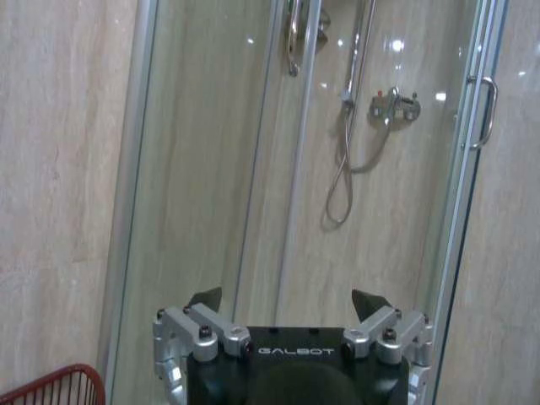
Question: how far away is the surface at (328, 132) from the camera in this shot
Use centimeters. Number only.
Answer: 138.8

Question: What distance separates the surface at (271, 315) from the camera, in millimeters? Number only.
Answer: 638

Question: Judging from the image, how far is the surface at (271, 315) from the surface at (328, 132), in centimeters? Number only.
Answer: 92.5

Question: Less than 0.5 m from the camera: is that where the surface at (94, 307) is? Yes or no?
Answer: no

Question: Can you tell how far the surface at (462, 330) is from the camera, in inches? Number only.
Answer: 44.8

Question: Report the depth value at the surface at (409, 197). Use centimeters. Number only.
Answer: 123.2

